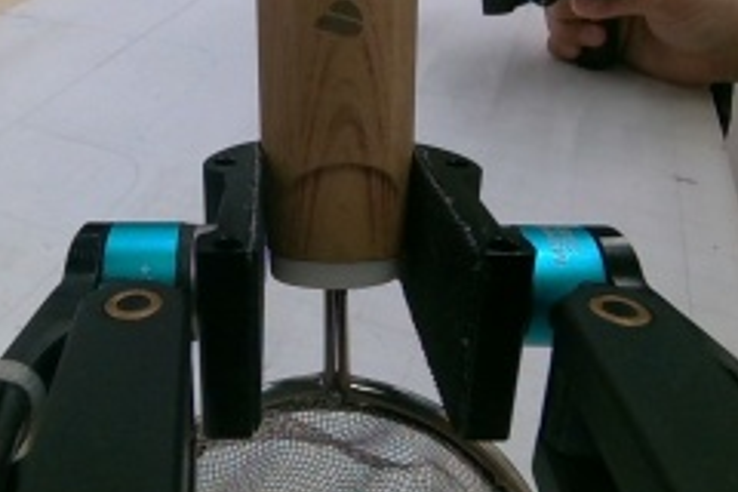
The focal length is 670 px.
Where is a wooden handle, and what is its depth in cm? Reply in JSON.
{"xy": [336, 32], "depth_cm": 9.4}
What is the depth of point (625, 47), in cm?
43.4
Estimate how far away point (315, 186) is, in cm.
10.0
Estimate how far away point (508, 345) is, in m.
0.079
